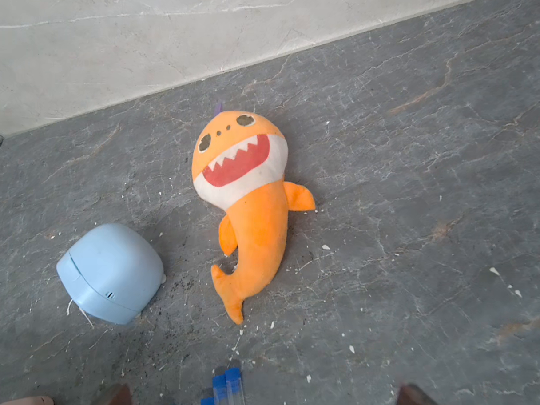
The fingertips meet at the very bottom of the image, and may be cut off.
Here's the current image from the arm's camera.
Query: How far must the end effector move forward until its tips are level with the orange shark plush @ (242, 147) in centimetres? Round it. Digits only.
Result: 27
Query: Where along the depth axis is the test tube @ (233, 375), counting from the camera in centimetres? Round it. Digits only.
Result: 31
Query: How far left or right of the fingertips is the orange shark plush in centimetres? Round it. Digits only. Use signs: + is right.
Result: -3
Query: In the camera's picture, would you move the gripper up or down to point at the orange shark plush?
Result: up
Query: Is the test tube @ (233, 375) left or right of the gripper, and by how much in centimetres? Round it. Digits only. Use signs: + is right.
Result: -4
